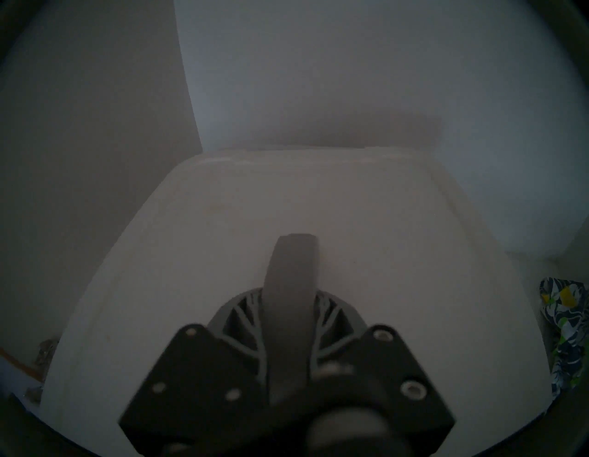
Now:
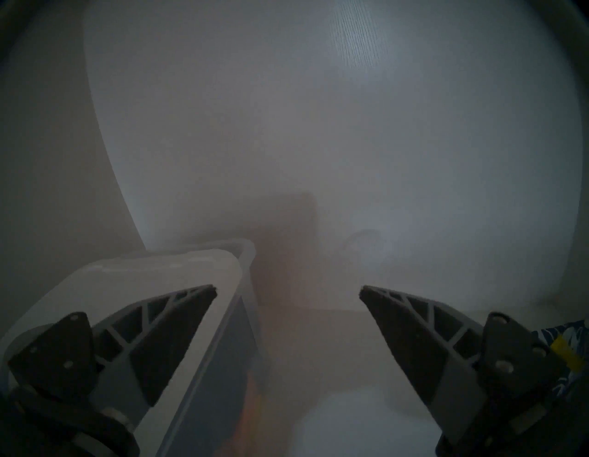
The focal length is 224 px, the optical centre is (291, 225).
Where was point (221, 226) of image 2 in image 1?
[326, 131]
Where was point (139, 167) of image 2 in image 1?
[228, 37]
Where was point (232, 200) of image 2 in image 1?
[355, 104]
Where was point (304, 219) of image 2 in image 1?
[428, 144]
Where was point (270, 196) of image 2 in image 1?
[404, 111]
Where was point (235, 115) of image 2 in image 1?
[403, 14]
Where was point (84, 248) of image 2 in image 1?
[142, 135]
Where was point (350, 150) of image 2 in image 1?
[497, 96]
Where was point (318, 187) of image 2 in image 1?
[457, 117]
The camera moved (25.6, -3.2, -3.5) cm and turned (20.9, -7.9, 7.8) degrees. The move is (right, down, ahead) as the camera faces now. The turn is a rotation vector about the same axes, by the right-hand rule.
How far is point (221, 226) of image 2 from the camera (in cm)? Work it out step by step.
Match in image 1: (326, 131)
Lens distortion: small
Corrected for the turn = (326, 131) rotated by (-20.9, 7.9, -7.8) degrees = (347, 211)
Shift in x = 347 − 221 = 126 px
Pixels from centre = 347 − 291 = 56 px
Depth = (focal length × move right − pixels from centre × move ahead) / shift = (224 × 25.6 − 56 × (-3.5)) / 126 = (5734.4 − (-196)) / 126 = 5930.4 / 126 = 47.1 cm
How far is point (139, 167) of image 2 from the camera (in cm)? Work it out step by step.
Match in image 1: (228, 37)
Lens distortion: too large to triangulate
Depth by eye ≈ 46.6 cm
